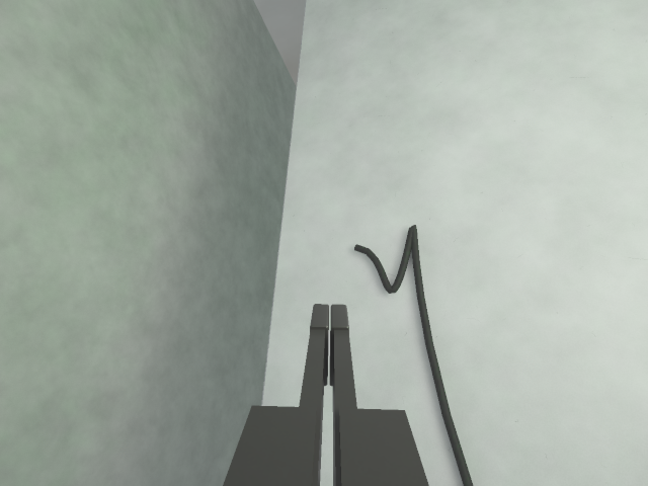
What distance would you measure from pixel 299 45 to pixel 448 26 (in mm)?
1862

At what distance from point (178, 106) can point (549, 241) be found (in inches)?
30.11

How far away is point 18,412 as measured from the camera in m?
0.443

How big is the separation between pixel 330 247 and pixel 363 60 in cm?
25.0

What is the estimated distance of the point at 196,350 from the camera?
0.766m

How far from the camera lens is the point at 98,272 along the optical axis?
0.563 metres

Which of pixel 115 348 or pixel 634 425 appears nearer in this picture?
pixel 634 425

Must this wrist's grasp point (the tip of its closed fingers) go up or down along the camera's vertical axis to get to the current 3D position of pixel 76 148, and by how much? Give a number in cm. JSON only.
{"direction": "up", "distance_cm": 18.5}

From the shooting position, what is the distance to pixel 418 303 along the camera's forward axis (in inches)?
11.47

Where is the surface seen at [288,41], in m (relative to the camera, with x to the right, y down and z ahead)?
(-0.211, -1.185, 2.076)

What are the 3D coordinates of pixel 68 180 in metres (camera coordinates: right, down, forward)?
(-0.382, -0.093, 0.529)

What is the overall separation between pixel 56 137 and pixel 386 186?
493 millimetres

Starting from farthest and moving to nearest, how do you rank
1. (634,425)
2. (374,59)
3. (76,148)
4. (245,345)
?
(245,345), (76,148), (374,59), (634,425)

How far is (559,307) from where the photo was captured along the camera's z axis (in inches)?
10.33

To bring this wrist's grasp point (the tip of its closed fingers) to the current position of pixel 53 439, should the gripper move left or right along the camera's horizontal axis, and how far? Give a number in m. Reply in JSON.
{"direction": "left", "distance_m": 0.368}

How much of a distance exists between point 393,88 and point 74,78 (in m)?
0.499

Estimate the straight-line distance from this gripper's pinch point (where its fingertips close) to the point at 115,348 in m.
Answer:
0.560

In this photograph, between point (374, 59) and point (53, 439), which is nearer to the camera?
point (374, 59)

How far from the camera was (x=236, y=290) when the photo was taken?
932 mm

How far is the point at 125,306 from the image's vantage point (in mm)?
604

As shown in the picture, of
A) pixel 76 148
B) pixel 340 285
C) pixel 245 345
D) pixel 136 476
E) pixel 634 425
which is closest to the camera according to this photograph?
pixel 634 425

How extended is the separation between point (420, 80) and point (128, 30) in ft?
1.925

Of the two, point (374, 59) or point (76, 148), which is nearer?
point (374, 59)

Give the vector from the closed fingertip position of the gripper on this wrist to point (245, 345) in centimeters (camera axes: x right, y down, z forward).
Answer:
(-21.3, 23.7, 79.2)

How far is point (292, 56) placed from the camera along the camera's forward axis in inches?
79.01

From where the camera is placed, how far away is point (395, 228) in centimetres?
33.1

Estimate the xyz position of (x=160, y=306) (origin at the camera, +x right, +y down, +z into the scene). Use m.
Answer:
(-0.314, 0.121, 0.679)
